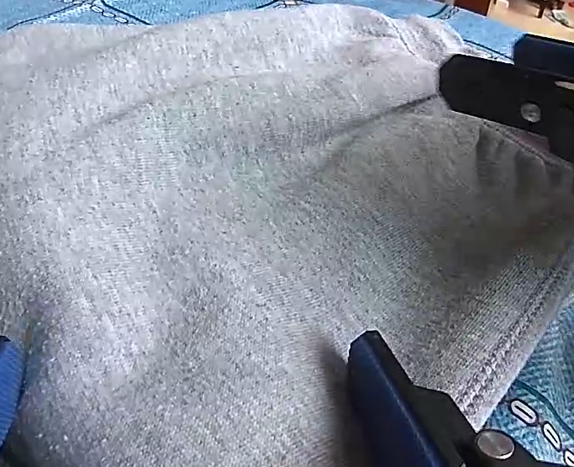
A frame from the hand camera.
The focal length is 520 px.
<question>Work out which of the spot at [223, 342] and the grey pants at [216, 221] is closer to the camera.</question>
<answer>the spot at [223, 342]</answer>
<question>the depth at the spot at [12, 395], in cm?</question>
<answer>9.3cm</answer>
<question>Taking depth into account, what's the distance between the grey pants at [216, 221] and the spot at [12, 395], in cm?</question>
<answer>7.2cm</answer>
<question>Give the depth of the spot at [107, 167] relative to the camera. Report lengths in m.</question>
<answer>0.143m</answer>
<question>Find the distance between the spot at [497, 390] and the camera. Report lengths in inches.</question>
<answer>4.8in</answer>
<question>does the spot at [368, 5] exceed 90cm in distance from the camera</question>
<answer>no</answer>
